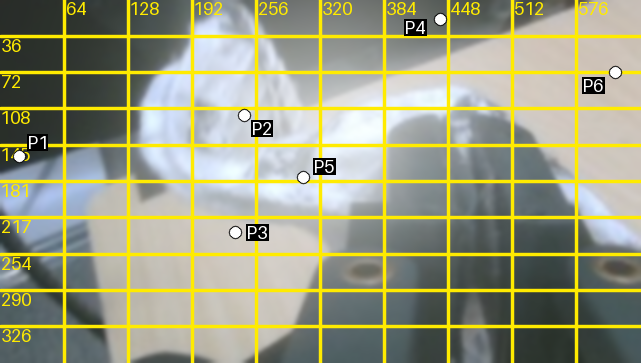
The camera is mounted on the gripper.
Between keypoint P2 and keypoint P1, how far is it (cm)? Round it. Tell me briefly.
Roughly 99 centimeters.
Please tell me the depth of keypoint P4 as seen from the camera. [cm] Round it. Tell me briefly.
Roughly 136 centimeters.
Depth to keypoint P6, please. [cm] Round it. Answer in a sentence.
It's 53 centimeters away.
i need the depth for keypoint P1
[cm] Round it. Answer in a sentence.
Its depth is about 104 centimeters.
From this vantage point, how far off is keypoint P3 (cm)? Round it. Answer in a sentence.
I'd say 48 centimeters.
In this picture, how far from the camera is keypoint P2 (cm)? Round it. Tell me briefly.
Somewhere near 15 centimeters.
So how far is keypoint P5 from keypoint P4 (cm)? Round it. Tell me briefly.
Looks like 129 centimeters.
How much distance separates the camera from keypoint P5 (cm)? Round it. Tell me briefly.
Estimated at 14 centimeters.
